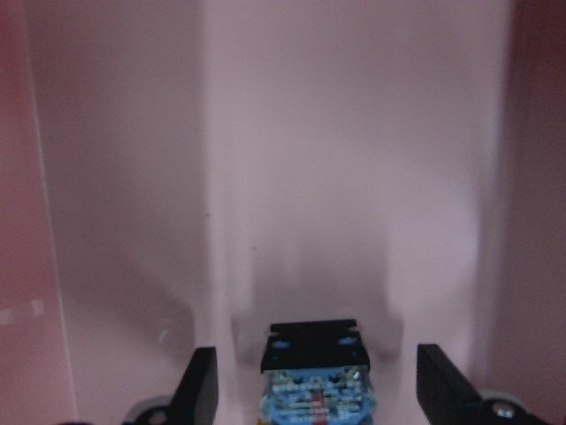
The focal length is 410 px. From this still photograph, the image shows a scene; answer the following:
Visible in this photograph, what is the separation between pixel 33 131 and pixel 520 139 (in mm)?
164

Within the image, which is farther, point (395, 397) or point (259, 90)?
point (395, 397)

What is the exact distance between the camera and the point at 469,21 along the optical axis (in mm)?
129

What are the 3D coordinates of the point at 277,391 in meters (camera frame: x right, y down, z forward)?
(-0.002, 0.056, 0.129)

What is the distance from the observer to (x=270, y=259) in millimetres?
148

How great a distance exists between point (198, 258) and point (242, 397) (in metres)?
0.060

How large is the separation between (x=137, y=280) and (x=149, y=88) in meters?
0.068

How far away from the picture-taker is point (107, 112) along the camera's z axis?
138 millimetres

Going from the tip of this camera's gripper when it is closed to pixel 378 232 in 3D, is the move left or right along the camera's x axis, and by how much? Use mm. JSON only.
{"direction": "right", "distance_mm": 21}

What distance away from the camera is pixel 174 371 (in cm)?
16.0

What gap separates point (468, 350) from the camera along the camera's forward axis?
154 millimetres

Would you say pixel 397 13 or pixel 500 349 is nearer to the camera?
pixel 397 13

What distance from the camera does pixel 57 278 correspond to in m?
0.152

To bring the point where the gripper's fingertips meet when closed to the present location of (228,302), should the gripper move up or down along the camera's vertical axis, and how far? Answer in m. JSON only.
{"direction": "up", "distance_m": 0.025}

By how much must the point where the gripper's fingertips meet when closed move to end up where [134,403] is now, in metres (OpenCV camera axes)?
(-0.072, 0.018, 0.003)

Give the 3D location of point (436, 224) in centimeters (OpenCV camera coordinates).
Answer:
(5.3, 0.4, 14.4)

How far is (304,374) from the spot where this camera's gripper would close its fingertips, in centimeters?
3.4

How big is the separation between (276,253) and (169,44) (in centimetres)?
7.8

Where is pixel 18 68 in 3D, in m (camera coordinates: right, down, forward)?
(-0.087, -0.047, 0.133)

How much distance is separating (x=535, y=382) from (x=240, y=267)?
12.1 centimetres

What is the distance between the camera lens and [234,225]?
14.6 centimetres

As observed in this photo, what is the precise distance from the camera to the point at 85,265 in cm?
15.0

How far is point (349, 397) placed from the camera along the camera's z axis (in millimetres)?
129

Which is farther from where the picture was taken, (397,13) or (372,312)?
(372,312)
